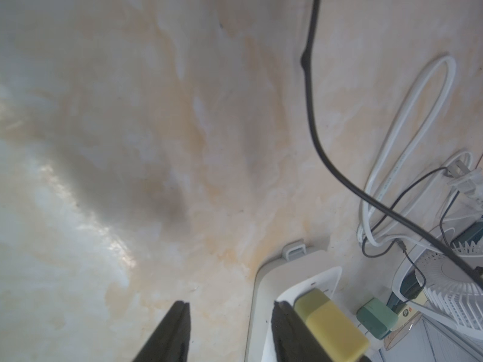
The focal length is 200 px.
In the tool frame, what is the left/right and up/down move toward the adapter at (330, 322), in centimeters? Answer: right: 8.0 cm / down: 6.4 cm
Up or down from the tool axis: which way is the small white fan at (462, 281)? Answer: down
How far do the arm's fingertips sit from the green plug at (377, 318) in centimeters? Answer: about 36.8 cm
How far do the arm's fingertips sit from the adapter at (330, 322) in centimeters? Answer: about 10.6 cm
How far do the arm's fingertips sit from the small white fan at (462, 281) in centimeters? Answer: about 40.1 cm
